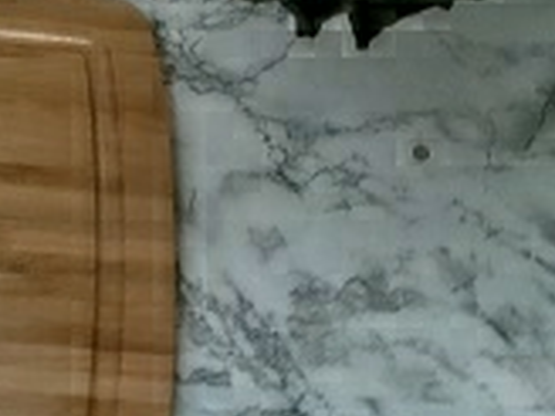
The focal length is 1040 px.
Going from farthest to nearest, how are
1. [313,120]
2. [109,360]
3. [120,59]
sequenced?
[313,120] > [120,59] > [109,360]

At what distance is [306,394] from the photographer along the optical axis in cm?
34.9

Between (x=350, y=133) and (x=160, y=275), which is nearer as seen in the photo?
(x=160, y=275)

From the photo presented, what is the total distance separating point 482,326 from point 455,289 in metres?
0.015

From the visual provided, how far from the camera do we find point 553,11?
406 mm

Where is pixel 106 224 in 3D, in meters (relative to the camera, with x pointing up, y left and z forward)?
(-0.006, 0.056, 0.337)

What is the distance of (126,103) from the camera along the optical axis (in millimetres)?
347

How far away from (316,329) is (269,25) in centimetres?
11.3

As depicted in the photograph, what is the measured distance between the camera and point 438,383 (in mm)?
358

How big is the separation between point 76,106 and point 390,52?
120 mm

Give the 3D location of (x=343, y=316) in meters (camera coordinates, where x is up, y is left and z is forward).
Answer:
(-0.037, -0.022, 0.359)

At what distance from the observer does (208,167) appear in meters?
0.366

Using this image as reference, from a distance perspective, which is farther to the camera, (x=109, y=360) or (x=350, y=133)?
(x=350, y=133)

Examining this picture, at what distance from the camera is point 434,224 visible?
0.374 metres

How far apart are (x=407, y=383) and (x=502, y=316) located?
4.1cm

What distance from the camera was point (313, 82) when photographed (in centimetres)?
38.2

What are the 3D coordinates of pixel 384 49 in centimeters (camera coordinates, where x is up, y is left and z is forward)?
(5.8, -3.9, 39.1)

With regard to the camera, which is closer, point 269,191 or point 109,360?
point 109,360

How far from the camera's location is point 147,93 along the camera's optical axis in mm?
349

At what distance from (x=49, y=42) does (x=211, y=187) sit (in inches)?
2.96

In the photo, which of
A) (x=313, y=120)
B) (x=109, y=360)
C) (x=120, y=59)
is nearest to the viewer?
(x=109, y=360)

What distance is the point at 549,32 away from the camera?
0.403 m

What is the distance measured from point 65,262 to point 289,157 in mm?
91
